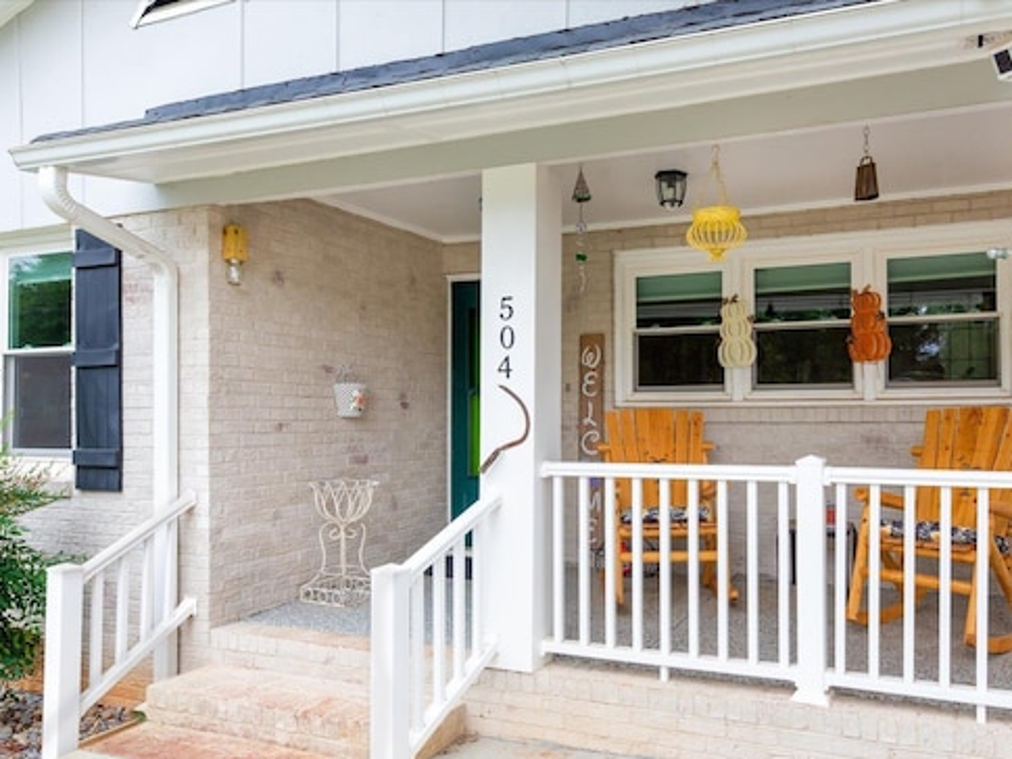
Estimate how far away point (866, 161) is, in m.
3.57
